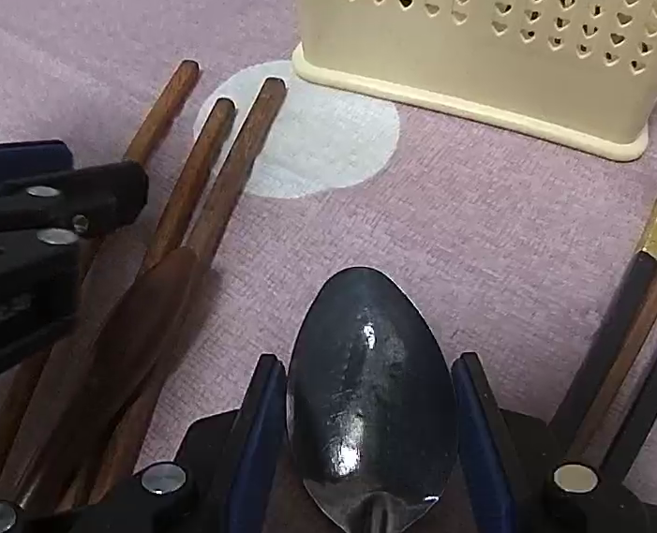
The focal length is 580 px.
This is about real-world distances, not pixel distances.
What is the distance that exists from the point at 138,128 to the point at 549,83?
0.140 metres

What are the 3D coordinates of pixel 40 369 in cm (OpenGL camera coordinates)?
(-7.8, -2.9, -14.1)

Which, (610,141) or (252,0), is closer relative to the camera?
(610,141)

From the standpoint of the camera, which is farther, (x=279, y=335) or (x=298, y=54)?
(x=298, y=54)

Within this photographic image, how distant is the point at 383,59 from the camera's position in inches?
7.30

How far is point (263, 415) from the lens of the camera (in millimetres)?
101

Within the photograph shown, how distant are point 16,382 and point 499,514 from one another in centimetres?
12.3

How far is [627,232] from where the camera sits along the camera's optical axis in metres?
0.161

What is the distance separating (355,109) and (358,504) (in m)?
0.132

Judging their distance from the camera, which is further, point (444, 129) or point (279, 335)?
point (444, 129)

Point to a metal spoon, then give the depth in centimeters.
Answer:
[371, 397], 11.0 centimeters

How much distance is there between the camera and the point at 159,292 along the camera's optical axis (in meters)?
0.135

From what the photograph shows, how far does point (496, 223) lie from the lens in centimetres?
16.4

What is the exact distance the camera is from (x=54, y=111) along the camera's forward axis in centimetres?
20.0

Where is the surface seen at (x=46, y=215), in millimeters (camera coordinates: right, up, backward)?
(-55, 9, -103)

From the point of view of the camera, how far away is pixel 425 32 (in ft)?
0.557

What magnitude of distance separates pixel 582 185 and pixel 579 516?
0.417 feet

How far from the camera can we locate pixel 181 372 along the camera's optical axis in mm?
142
